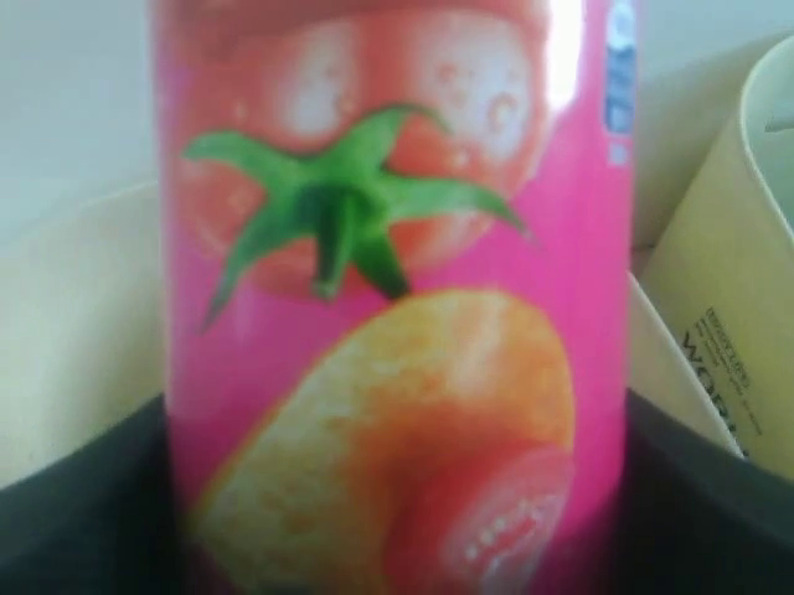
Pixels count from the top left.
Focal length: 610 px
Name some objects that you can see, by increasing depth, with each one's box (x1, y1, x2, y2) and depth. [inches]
- beige box: [0, 40, 772, 490], 7.7 in
- beige box: [640, 38, 794, 478], 9.0 in

